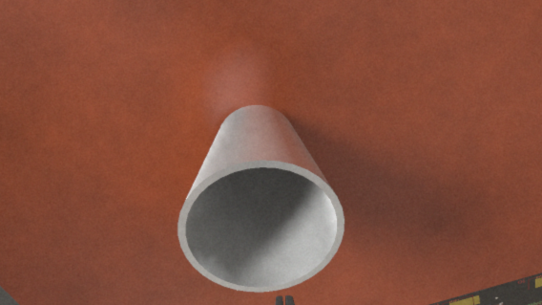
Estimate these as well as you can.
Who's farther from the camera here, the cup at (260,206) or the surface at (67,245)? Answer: The surface at (67,245) lies farther out.
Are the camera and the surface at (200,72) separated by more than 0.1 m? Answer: Yes.
